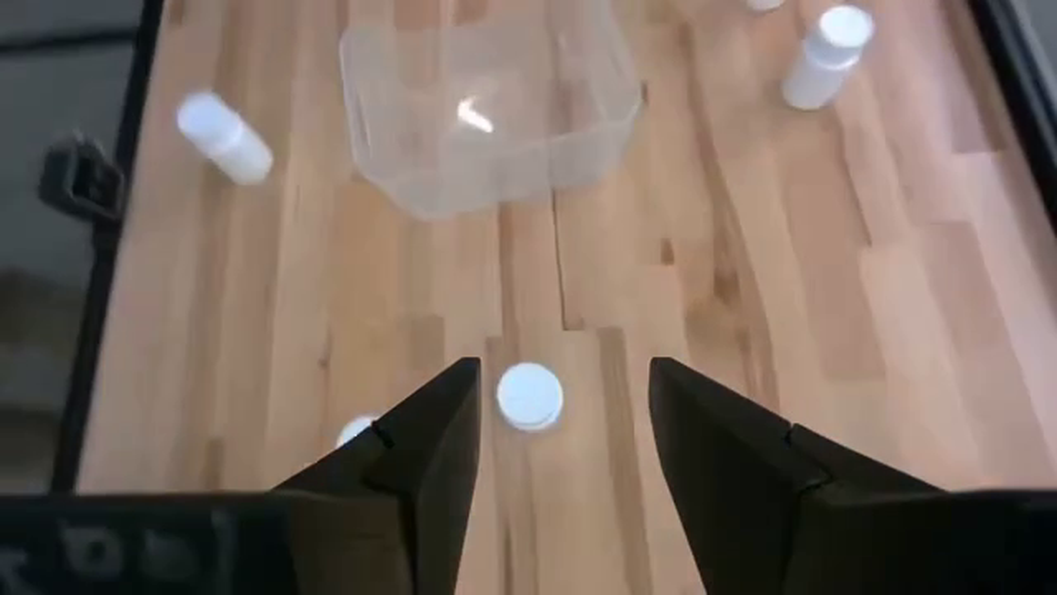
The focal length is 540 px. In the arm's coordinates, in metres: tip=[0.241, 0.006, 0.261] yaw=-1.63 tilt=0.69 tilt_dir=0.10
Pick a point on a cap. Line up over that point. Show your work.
Cap: at (530, 397)
Spot straight below the gripper: (590, 449)
Offset right in the image ≈ -0.034 m
Offset up in the image ≈ 0.026 m
Image right, in the arm's axes = (cos(yaw), sin(yaw)) = (cos(-1.63), sin(-1.63)) = (-0.059, -0.998)
Image up, in the arm's axes = (-sin(yaw), cos(yaw)) = (0.998, -0.059)
Move = offset right × image right + offset up × image up = -0.034 × (-0.059, -0.998) + 0.026 × (0.998, -0.059) = (0.028, 0.032) m
Goal = tip + move = (0.241, 0.006) + (0.028, 0.032) = (0.269, 0.038) m
Distance to move = √(0.028² + 0.032²) = 0.043 m
Lined up before moving (within 0.02 m)? 0.043 ≥ 0.02, so no
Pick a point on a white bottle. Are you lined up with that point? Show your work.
White bottle: at (834, 43)
Spot straight below the gripper: (590, 449)
Offset right in the image ≈ 0.178 m
Offset up in the image ≈ 0.269 m
Image right, in the arm's axes = (cos(yaw), sin(yaw)) = (cos(-1.63), sin(-1.63)) = (-0.059, -0.998)
Image up, in the arm's axes = (-sin(yaw), cos(yaw)) = (0.998, -0.059)
Move = offset right × image right + offset up × image up = 0.178 × (-0.059, -0.998) + 0.269 × (0.998, -0.059) = (0.258, -0.194) m
Goal = tip + move = (0.241, 0.006) + (0.258, -0.194) = (0.499, -0.188) m
Distance to move = √(0.258² + (-0.194)²) = 0.323 m
Lined up (within 0.02 m)? 0.323 ≥ 0.02, so no
